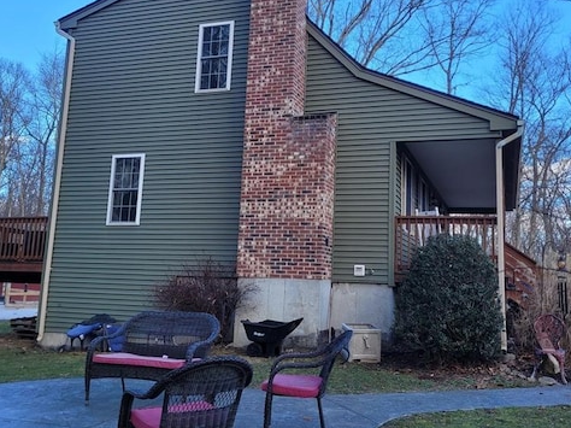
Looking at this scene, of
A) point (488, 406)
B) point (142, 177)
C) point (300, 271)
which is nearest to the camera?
point (488, 406)

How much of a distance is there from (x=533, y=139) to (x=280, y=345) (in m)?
20.3

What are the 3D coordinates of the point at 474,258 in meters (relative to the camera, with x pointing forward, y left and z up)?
(8.11, -2.81, -0.66)

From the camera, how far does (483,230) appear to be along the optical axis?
30.6 feet

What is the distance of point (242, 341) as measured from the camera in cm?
945

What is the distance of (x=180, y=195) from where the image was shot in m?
10.9

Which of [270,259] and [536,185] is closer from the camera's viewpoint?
[270,259]

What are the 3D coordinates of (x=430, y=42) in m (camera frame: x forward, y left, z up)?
(22.53, -6.08, 7.16)

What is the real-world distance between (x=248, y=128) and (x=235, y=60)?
169 cm

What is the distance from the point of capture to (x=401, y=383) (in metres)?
6.97

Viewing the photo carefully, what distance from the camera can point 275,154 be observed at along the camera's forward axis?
385 inches

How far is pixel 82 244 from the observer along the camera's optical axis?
11553 millimetres

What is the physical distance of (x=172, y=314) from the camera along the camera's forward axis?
5791mm

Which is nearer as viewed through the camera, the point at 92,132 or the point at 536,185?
the point at 92,132

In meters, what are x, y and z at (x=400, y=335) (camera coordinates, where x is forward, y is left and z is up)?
(8.48, -1.78, -1.88)

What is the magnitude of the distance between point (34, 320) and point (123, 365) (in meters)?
9.69

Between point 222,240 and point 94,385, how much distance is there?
442cm

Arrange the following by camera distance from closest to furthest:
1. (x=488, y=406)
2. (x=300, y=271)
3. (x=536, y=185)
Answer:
(x=488, y=406) → (x=300, y=271) → (x=536, y=185)

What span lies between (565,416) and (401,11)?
66.0 ft

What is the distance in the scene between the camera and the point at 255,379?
275 inches

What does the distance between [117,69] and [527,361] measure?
9.77 m

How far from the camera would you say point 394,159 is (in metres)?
9.93

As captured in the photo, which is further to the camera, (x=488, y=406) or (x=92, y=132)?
(x=92, y=132)
